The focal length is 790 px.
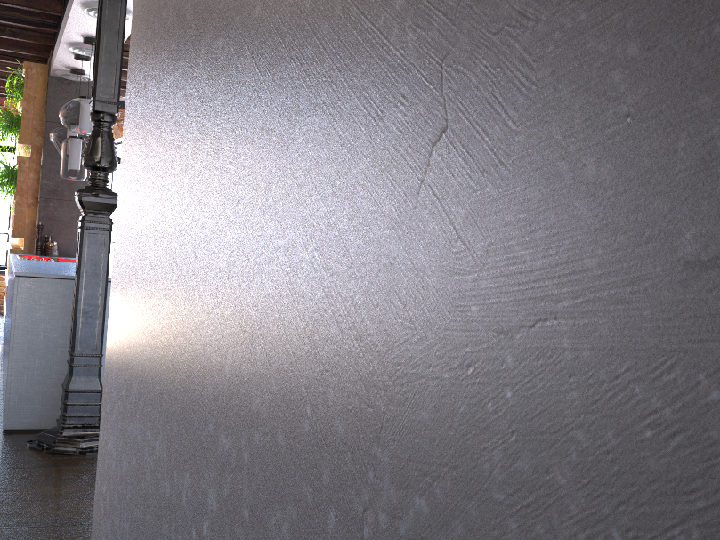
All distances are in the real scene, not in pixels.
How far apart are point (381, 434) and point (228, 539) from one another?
18.1 inches

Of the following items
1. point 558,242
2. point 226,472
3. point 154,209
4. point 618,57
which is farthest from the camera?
point 154,209

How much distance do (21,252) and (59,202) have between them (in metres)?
0.56

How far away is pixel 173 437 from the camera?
4.37ft

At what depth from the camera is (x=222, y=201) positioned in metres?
1.14

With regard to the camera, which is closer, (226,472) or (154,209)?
(226,472)

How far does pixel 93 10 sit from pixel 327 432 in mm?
4663

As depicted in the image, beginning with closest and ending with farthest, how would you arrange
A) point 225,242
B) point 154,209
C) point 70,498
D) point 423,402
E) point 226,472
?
point 423,402
point 226,472
point 225,242
point 154,209
point 70,498

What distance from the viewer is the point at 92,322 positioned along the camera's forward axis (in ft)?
12.8

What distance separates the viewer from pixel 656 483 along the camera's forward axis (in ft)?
1.25

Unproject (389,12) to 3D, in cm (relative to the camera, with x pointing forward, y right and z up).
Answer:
(68, 3, 22)

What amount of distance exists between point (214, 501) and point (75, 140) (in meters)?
5.33

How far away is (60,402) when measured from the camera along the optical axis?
4168mm

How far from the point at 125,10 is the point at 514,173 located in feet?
12.6

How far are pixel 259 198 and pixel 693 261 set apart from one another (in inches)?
26.8

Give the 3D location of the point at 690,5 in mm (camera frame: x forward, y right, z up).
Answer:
(380, 156, 125)

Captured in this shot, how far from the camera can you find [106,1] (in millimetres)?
3861

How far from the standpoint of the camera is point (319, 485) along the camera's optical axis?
75cm

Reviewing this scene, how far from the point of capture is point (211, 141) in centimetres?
123

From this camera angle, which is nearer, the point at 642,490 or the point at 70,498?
the point at 642,490

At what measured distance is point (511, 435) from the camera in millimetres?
483

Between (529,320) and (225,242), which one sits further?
(225,242)

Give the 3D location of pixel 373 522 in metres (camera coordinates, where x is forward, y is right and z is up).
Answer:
(0.64, 0.01, -0.20)
